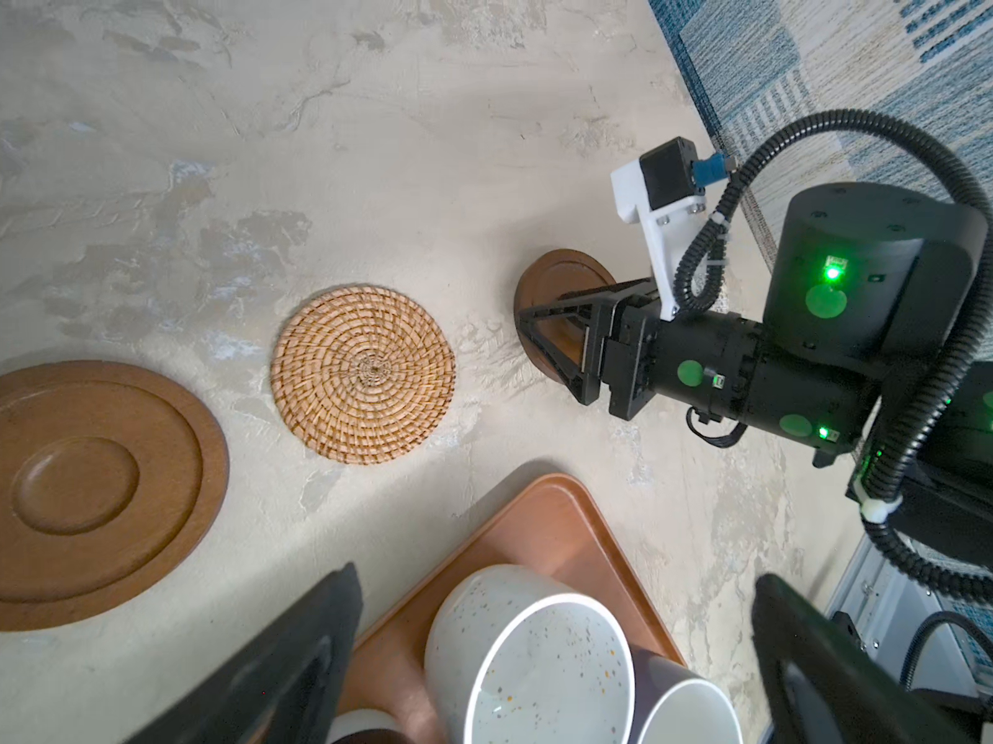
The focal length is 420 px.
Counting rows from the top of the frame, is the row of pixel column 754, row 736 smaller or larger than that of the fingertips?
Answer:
The row number is larger for pixel column 754, row 736.
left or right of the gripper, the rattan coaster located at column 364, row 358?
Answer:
Should be left.
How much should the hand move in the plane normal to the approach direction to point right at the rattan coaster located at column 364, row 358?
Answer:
You'd move 118 mm left and 31 mm down.
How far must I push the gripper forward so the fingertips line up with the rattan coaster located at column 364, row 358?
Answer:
Still 178 mm.
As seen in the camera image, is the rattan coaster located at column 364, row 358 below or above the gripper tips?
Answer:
In the camera image, the rattan coaster located at column 364, row 358 is above the gripper tips.
